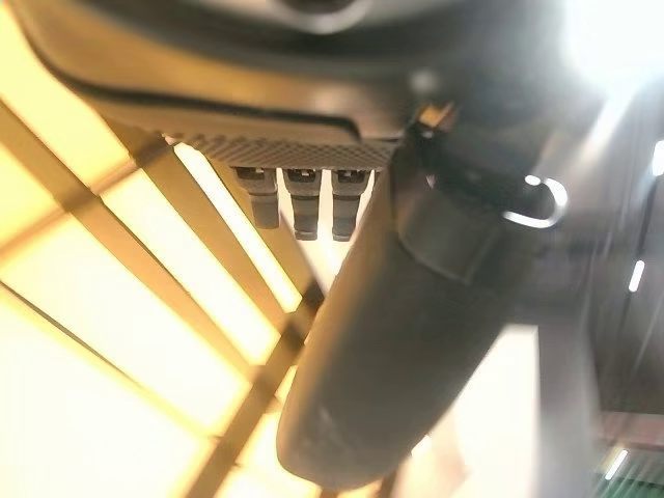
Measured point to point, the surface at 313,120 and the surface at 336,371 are 5.2 centimeters apart.
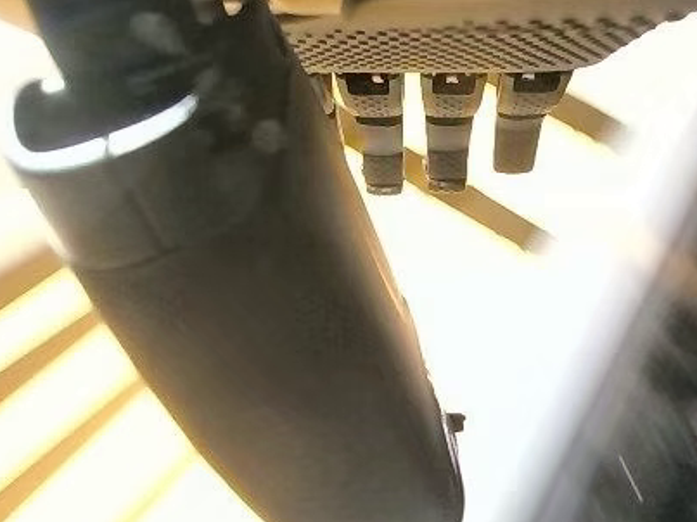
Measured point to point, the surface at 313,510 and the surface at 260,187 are 5.4 centimeters apart.
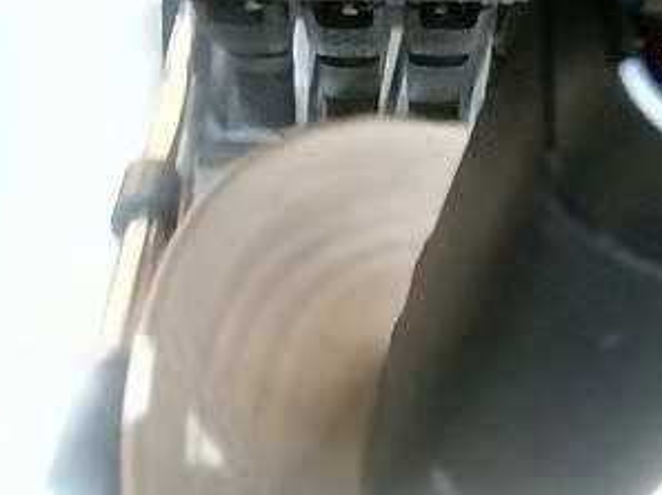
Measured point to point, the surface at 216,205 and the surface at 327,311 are 2.4 centimeters apart.
